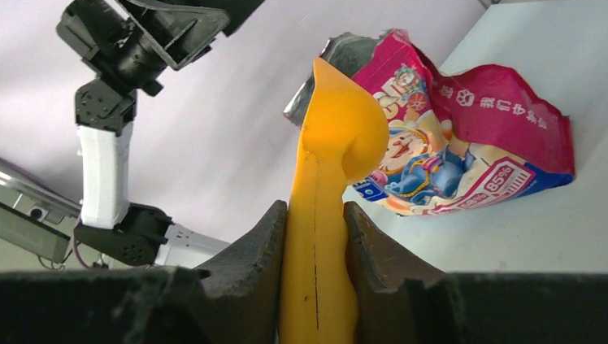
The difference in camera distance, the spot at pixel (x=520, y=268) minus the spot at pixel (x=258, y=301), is 36.1cm.
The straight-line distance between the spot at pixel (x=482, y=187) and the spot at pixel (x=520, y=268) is 11.1cm.
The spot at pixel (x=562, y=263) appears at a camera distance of 39.1cm.
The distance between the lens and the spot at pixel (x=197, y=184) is 93.4cm.
